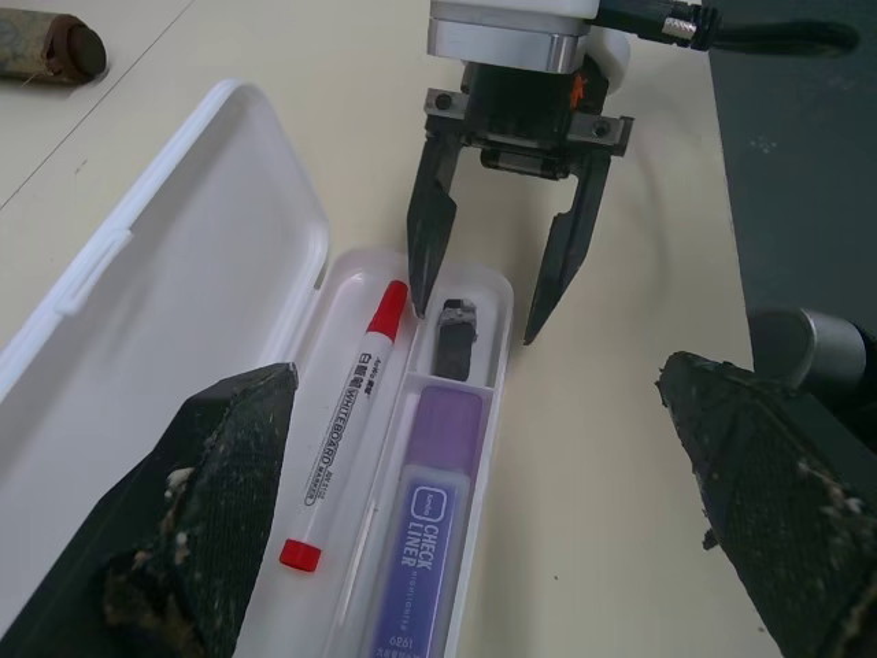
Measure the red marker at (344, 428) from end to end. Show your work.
True size ~ 12.8 cm
Edges: (295, 568), (397, 281)
Apparent size = sqrt((397 - 295)**2 + (568 - 281)**2) = 305 px
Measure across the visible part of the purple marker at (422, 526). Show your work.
True size ~ 2.6 cm
Edges: (391, 520), (463, 534)
Apparent size = sqrt((463 - 391)**2 + (534 - 520)**2) = 73 px
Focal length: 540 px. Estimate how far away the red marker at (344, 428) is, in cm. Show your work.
Depth = focal length * true size / apparent size = 540 * 12.8 / 305 = 22.7 cm
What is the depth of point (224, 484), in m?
0.068
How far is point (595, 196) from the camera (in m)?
0.199
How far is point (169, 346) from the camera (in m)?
0.166
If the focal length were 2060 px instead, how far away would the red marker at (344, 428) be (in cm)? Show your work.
Depth = focal length * true size / apparent size = 2060 * 12.8 / 305 = 86.5 cm
